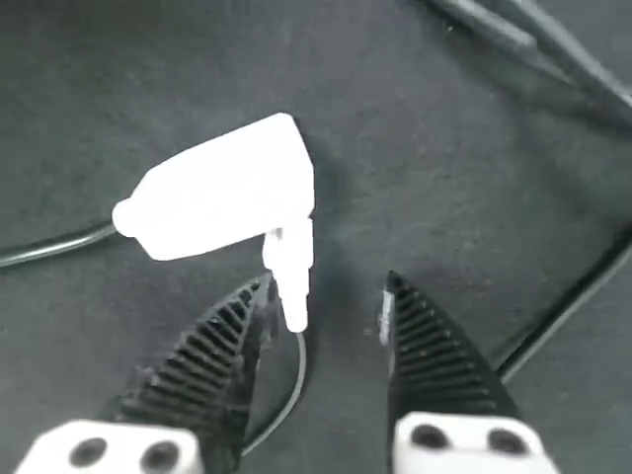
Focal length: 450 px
Estimate depth: the surface at (58,327). No need to be exact.
Answer:
0.17 m
Estimate the camera's range to the surface at (159,451). No need to be exact.
Answer:
0.07 m
Could you estimate how far the surface at (130,165) is from the camera? No need to be exact.
Answer:
0.14 m
Report the depth value at the surface at (146,332). No need to be exact.
Answer:
0.17 m
Out of the surface at (268,24) and the surface at (528,210), which is closer in?
Answer:
The surface at (268,24)
Work out how far the surface at (146,410) is from the camera's viewpoint. No need to be exact.
Answer:
0.08 m
